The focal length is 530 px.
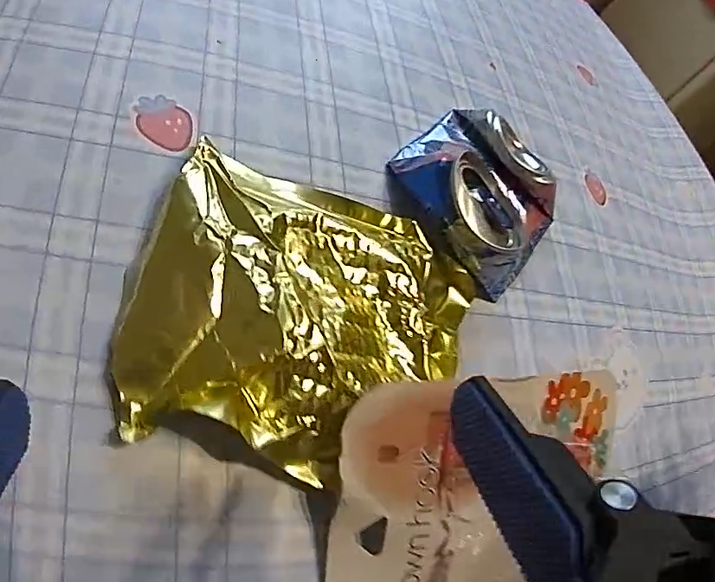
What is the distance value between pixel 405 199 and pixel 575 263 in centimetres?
12.5

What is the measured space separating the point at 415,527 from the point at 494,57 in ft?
1.062

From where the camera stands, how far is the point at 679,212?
1.401 feet

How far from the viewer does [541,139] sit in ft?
1.126

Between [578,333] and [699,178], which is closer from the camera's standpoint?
[578,333]

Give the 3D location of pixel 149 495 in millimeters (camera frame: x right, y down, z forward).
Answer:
(-61, 65, 148)

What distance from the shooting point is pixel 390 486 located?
0.171 m

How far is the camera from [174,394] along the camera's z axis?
151 mm

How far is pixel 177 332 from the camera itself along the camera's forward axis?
0.157m

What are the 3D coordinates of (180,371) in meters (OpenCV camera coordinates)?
(-0.052, 0.025, 0.153)

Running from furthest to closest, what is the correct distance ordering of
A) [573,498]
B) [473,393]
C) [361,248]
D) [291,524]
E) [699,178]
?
[699,178] → [361,248] → [291,524] → [473,393] → [573,498]

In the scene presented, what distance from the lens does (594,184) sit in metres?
0.359

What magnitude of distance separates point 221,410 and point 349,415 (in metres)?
0.041

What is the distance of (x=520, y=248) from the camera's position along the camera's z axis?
0.237m

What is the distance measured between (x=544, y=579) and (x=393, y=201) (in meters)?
0.194

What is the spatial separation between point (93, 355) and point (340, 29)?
0.228 metres

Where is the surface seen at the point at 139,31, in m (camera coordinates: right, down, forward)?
(-0.098, -0.122, 0.213)

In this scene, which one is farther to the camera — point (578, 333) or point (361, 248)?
point (578, 333)

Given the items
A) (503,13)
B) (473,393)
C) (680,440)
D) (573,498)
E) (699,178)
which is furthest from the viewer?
(699,178)

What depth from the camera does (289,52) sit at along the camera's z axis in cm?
25.5

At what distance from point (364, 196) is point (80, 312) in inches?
5.24

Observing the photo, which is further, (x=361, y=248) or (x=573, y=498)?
(x=361, y=248)

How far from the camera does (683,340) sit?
0.349m
